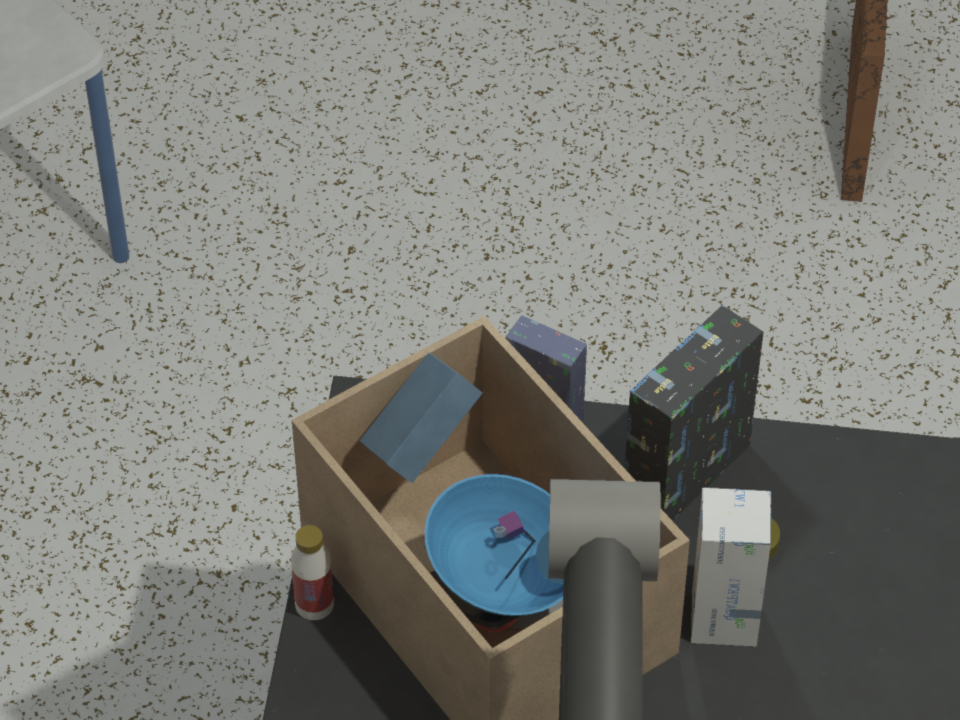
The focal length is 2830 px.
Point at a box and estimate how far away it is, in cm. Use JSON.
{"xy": [695, 410], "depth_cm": 316.3}
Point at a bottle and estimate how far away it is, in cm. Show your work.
Pixel: (312, 574)
Edge pixels: (292, 574), (330, 571)
Span in pixels = √((330 − 292)² + (574 − 571)²) = 38 px
True span ≈ 4.2 cm
Depth = focal length × true span ÷ span in pixels = 2830 × 4.2 ÷ 38 = 312.8 cm
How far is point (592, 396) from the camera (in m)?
4.380
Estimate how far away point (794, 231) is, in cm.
459.3
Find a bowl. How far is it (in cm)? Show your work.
Pixel: (488, 555)
Edge pixels: (481, 475), (501, 614)
Span in pixels = √((501 − 481)² + (614 − 475)²) = 140 px
True span ≈ 16.1 cm
Depth = focal length × true span ÷ span in pixels = 2830 × 16.1 ÷ 140 = 325.5 cm
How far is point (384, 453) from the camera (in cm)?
311.9
